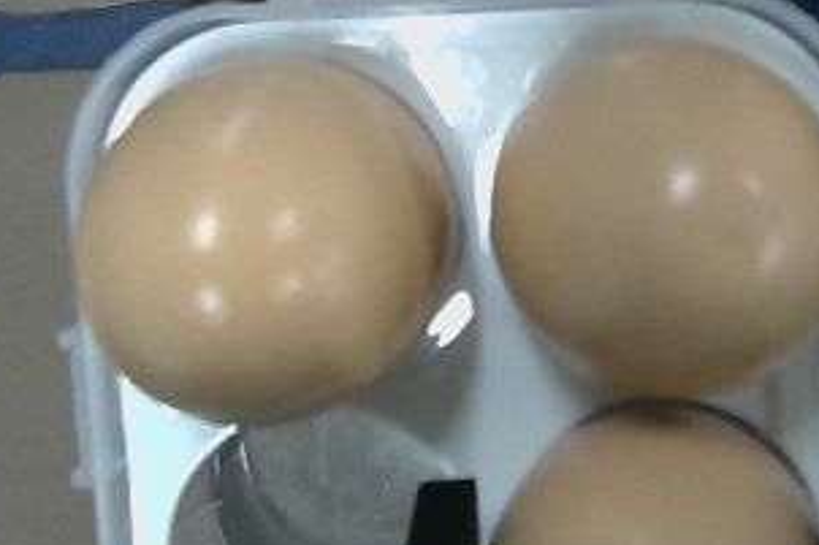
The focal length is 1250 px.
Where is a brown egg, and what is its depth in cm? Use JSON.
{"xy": [264, 215], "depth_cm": 13.2}
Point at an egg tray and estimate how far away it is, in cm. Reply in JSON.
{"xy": [245, 543], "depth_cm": 18.2}
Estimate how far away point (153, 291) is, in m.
0.131
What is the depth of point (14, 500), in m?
0.197
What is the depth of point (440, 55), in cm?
16.4
